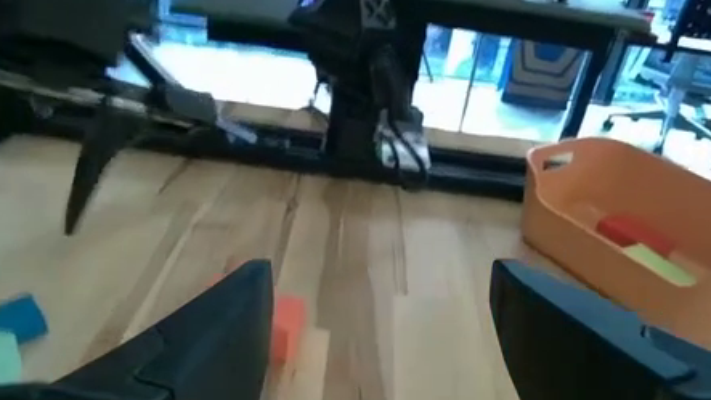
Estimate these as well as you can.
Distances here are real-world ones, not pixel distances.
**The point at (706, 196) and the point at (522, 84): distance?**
Best guess: 308.2 cm.

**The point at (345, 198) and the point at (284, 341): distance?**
Best guess: 21.5 cm.

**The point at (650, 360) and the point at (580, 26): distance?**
Best guess: 89.0 cm.

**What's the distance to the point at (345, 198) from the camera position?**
Roughly 51.5 cm from the viewpoint.

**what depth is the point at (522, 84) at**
Estimated at 336.5 cm.

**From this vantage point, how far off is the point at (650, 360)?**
I'd say 6.5 cm.

